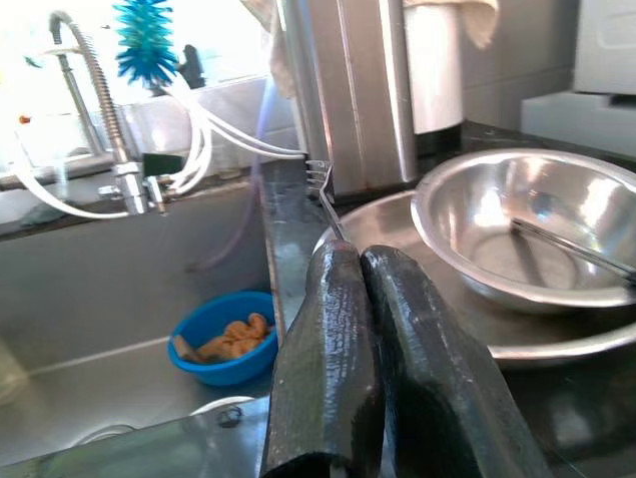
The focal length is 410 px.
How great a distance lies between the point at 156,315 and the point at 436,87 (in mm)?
518

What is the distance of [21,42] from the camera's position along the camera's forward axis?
0.482 m

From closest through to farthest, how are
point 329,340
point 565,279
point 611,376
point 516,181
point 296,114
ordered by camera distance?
point 329,340 → point 611,376 → point 565,279 → point 516,181 → point 296,114

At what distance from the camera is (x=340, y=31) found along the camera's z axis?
341 mm

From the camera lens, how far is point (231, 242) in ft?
1.930

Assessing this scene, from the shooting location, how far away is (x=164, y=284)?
0.604m

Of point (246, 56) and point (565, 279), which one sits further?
point (246, 56)

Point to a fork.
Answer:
(324, 195)

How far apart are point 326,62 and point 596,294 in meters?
0.285

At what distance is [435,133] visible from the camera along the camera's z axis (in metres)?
0.502

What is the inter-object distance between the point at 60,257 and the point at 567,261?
0.606 m

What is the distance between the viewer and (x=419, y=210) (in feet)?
0.675

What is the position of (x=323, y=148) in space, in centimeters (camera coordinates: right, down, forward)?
(0.4, -8.8, 38.8)

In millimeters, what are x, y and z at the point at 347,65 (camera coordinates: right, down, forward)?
(25, -154, 352)

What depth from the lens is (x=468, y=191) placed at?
24.1 cm

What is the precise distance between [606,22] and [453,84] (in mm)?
169

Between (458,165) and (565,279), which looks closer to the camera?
(565,279)

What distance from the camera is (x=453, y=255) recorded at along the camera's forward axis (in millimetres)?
176
